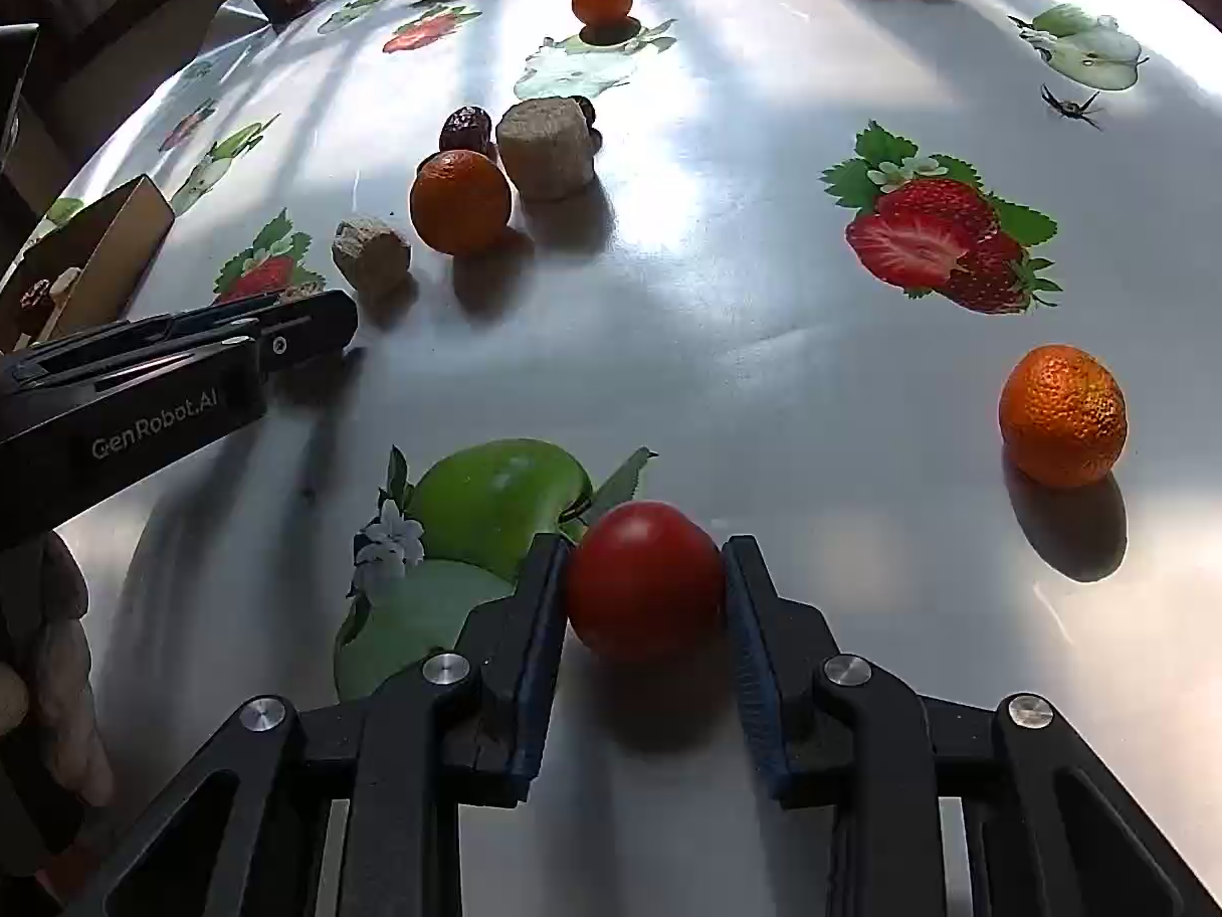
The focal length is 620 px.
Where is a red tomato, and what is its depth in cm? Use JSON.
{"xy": [644, 577], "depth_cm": 10.2}
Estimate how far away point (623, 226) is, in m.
0.194
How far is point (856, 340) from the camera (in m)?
0.153
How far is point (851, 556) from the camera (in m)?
0.123
